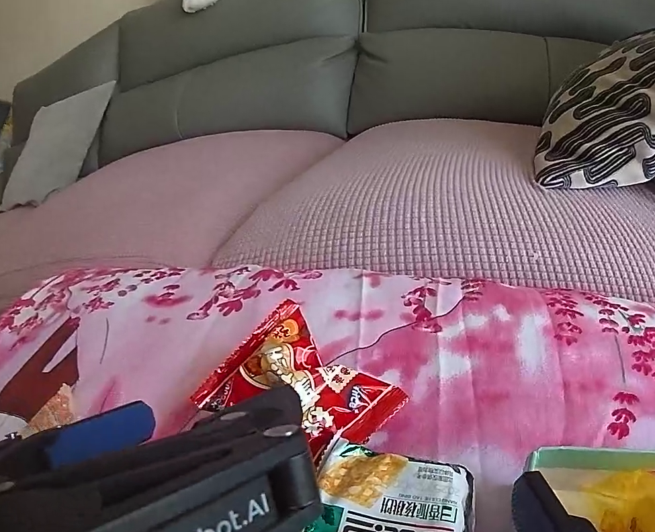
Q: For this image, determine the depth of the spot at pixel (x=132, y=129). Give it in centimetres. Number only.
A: 102.1
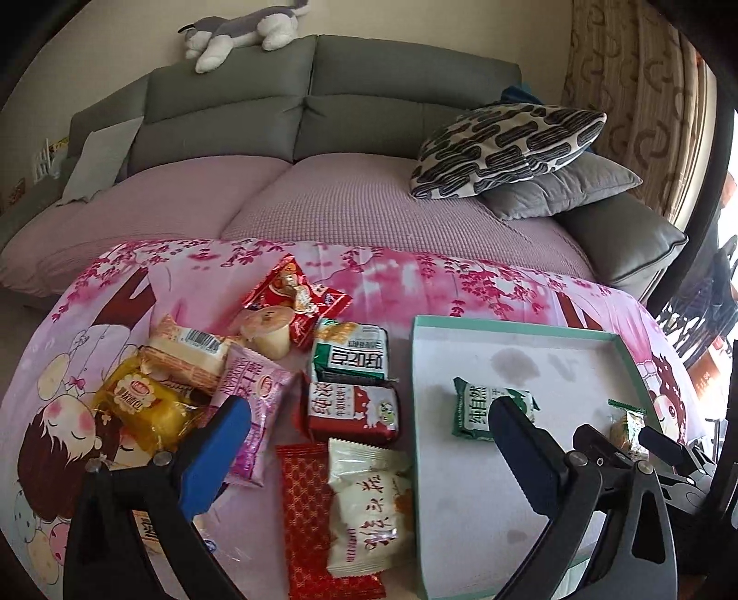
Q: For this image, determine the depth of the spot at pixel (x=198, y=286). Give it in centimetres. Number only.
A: 29.4
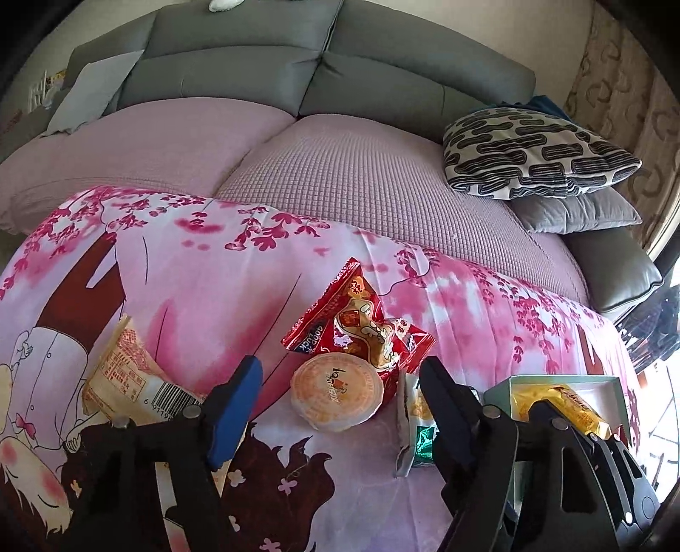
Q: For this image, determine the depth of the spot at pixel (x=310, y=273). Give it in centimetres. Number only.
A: 21.1
